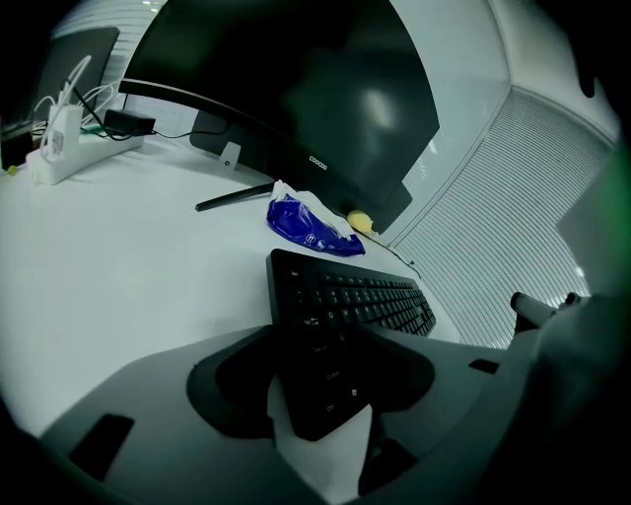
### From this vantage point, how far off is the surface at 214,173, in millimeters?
The surface at 214,173 has a depth from the camera of 239mm.

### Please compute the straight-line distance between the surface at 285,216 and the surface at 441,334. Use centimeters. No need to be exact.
Going straight from the surface at 285,216 to the surface at 441,334 covers 49cm.

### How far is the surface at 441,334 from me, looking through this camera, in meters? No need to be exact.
The distance between the lens and the surface at 441,334 is 0.30m.

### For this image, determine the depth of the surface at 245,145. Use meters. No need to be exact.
Relative to the camera, the surface at 245,145 sits at a depth of 0.29m.

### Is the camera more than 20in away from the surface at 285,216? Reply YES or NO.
NO

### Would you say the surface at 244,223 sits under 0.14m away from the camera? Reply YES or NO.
NO

